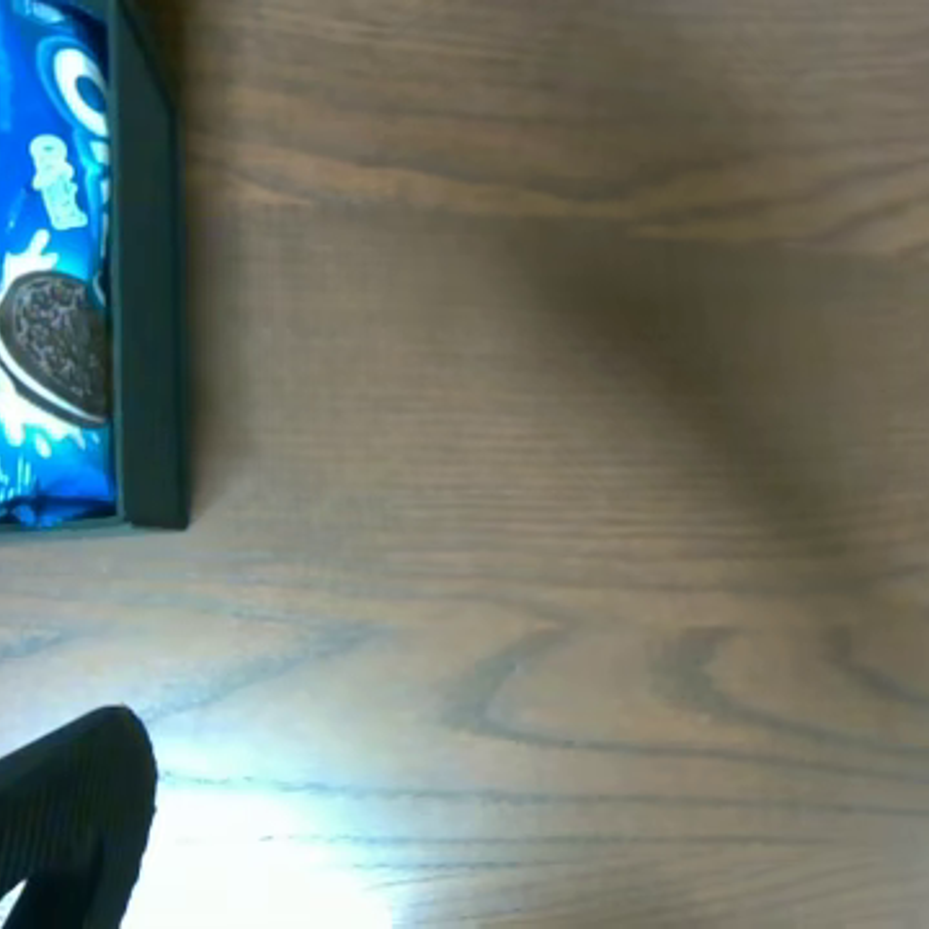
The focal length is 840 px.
Let me know the depth of the cookie packet located at [37, 285]. (Unit: centimetres)
=> About 24.3 centimetres.
Could you work out how far sideways the hand needs to shift to line up with the cookie packet located at [37, 285]? (Unit: centimetres)
=> Just about 15.1 centimetres left.
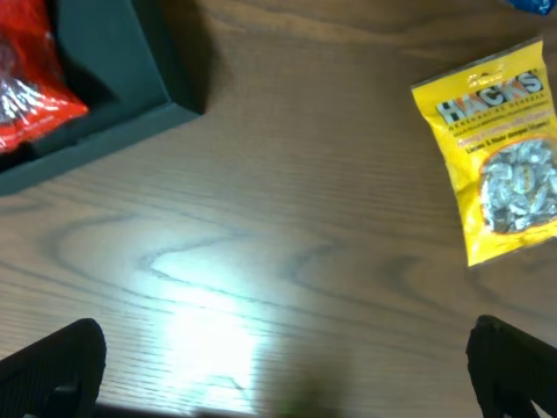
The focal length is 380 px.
Let me know the depth of the container located at [165, 70]. (Unit: centimetres)
=> About 28.3 centimetres.
Could you work out how far sideways the hand needs to shift to line up with the container located at [165, 70]? (Unit: centimetres)
=> Just about 9.0 centimetres left.
